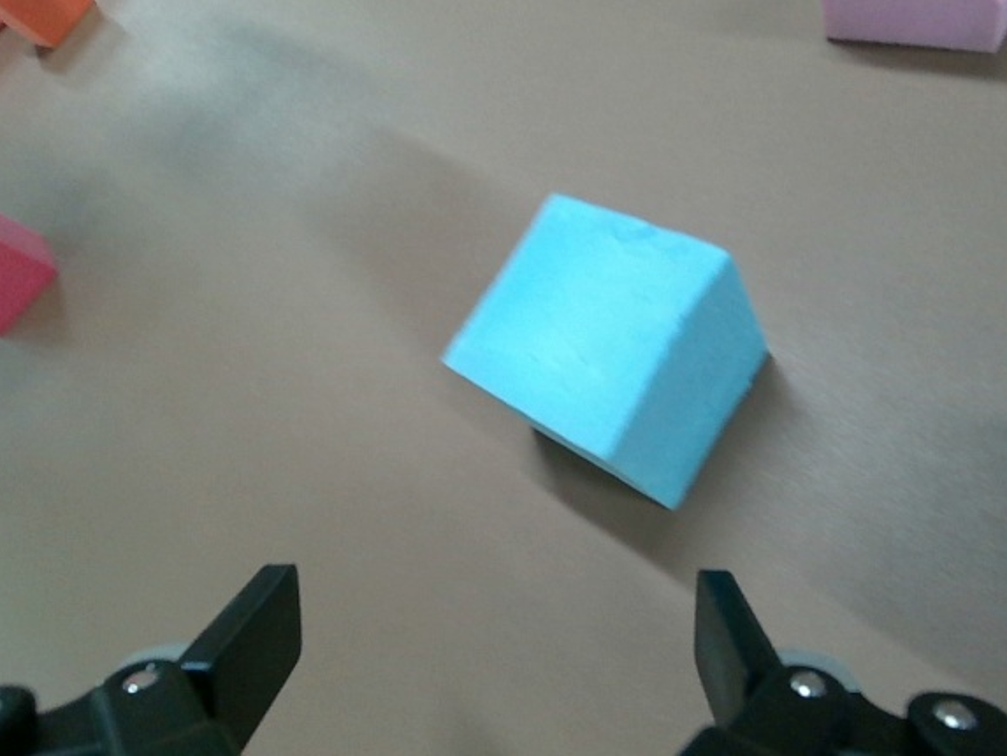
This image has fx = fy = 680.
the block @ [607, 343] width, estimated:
8.3 cm
